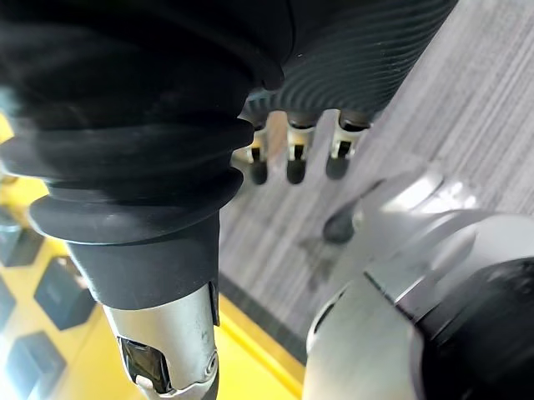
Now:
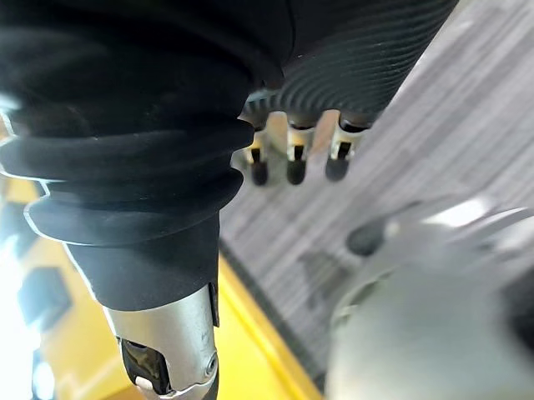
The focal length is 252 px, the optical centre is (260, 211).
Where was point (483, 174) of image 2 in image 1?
[431, 142]
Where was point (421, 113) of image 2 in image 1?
hidden
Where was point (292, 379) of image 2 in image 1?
[298, 384]
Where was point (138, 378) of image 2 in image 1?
on the gripper
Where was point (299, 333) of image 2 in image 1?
[299, 332]
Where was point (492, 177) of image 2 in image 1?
[440, 143]
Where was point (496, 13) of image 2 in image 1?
out of view
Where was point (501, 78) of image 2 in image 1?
[428, 48]
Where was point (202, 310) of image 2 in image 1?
on the gripper
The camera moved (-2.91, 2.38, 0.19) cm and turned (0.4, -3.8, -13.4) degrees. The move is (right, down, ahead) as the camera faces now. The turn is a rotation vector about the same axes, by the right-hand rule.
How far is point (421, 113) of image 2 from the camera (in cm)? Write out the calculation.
In image 1: hidden, so can't triangulate
Depth by eye ≈ 54.6 cm
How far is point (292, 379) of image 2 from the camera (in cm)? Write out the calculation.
In image 1: (298, 384)
Lens distortion: small
Without the rotation = (298, 384) rotated by (-0.4, 3.8, 13.4) degrees = (273, 394)
Disparity in x = 273 - 292 = -19 px
Pixels from centre = 273 - 260 = 13 px
Depth = (focal length · move right - pixels from centre · move ahead) / disparity = (252 · (-2.91) - 13 · 0.19) / (-19) = (-733.32 - 2.47) / (-19) = -735.79 / (-19) = 38.7 cm
